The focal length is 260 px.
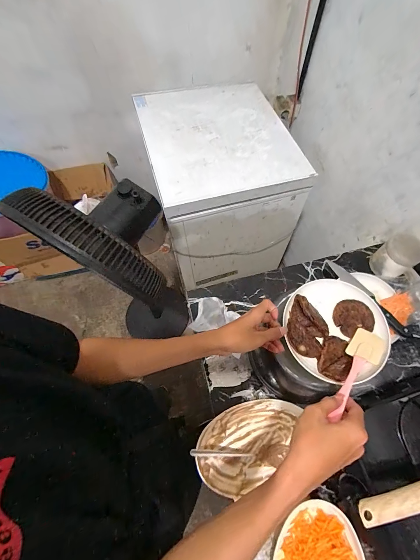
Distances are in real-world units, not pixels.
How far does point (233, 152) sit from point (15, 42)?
786 millimetres

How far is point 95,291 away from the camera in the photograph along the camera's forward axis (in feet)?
4.810

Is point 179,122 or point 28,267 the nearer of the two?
point 179,122

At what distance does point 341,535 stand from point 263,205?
30.15 inches

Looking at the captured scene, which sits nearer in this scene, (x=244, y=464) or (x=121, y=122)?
(x=244, y=464)

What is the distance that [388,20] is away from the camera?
54.0cm

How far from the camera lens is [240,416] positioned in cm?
54.7

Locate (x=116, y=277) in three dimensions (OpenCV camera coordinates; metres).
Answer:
(-0.153, -0.005, 0.451)

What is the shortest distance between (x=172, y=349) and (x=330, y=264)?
500 mm

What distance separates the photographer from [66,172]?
3.975 feet

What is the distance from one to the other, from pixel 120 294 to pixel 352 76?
1365 millimetres

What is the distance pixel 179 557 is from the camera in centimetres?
30.1

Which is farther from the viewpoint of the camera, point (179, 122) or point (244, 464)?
point (179, 122)

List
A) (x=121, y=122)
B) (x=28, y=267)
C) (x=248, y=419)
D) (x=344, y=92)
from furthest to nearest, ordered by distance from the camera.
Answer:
(x=28, y=267), (x=121, y=122), (x=344, y=92), (x=248, y=419)

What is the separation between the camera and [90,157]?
1.167 m

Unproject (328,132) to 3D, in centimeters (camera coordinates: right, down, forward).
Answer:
(40.9, -50.7, 83.2)

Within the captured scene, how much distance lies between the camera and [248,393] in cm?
57.4

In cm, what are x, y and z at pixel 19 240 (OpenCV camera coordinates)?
(-76.7, -16.7, 112.9)

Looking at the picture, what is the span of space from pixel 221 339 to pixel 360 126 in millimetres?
738

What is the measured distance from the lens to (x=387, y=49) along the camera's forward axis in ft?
1.851

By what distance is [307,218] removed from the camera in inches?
41.95

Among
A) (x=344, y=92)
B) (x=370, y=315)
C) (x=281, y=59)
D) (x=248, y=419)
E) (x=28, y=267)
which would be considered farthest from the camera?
(x=28, y=267)

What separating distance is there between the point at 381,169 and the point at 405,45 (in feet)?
0.860
